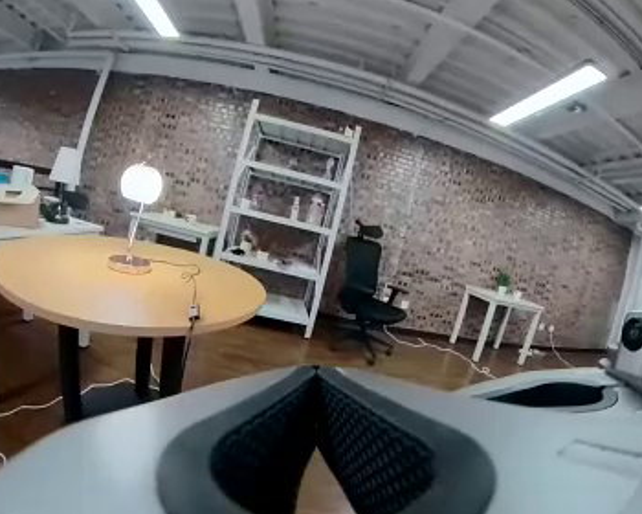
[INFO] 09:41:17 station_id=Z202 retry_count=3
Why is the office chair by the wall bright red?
It isn't red; it's black.
Please determine whether the spot at pixel [364, 406] is closer to the camera than the spot at pixel [362, 235].
Yes
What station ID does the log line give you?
The station ID is Z202.
How far is the spot at pixel [206, 336] from where the picture was taken in feet? Leave out the unit.
6.8
Can you tell me whether the spot at pixel [129, 41] or the point at [142, 189] is closer to the camera?
point at [142, 189]
Camera distance of the spot at pixel [433, 346] in feet? Leave out the unit.
10.0
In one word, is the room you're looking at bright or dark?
Bright
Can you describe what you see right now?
I see a room with a brick wall, a round wooden table with a glowing lamp on it, a white shelving unit, a black office chair and a small white table with a plant, with black gripper fingers in the foreground.
